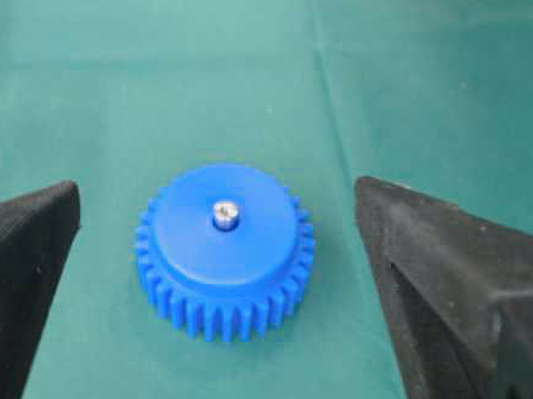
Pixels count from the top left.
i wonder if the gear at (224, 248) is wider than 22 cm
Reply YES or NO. NO.
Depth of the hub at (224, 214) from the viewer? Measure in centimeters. Depth: 37.7 cm.
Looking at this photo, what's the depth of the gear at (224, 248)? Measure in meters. The depth is 0.374 m.
